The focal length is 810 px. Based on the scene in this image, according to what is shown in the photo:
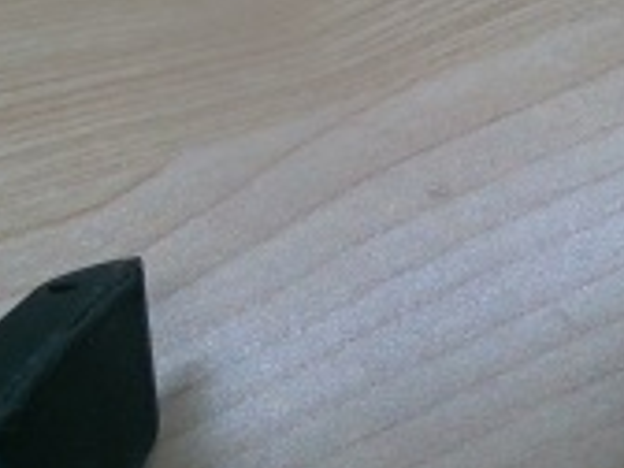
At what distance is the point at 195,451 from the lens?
0.10 metres

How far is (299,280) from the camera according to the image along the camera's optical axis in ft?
0.37

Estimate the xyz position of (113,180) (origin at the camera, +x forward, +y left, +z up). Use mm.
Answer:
(125, 30, 8)

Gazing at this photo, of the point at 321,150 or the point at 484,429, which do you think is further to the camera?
the point at 321,150

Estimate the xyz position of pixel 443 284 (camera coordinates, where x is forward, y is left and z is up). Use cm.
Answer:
(11.2, -1.9, -0.7)

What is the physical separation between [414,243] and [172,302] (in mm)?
35

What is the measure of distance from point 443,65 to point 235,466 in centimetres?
7.1

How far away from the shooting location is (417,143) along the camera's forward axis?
12.4 centimetres

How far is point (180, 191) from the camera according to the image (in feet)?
0.40

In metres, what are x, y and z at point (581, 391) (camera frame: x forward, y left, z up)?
(0.102, -0.035, -0.021)

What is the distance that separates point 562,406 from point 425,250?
2.9 cm

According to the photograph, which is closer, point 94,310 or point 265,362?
point 94,310

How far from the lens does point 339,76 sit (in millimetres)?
132

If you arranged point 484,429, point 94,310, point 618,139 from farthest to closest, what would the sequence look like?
point 618,139, point 484,429, point 94,310

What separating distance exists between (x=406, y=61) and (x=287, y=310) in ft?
0.16

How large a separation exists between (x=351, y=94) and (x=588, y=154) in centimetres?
3.8

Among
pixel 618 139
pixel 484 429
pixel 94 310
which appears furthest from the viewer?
pixel 618 139

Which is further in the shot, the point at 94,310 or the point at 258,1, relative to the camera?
the point at 258,1

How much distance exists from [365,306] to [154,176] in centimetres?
3.9

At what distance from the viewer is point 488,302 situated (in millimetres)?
110

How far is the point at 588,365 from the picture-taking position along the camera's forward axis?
104 mm

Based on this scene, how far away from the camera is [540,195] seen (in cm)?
11.8

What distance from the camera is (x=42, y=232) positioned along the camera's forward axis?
4.76 inches
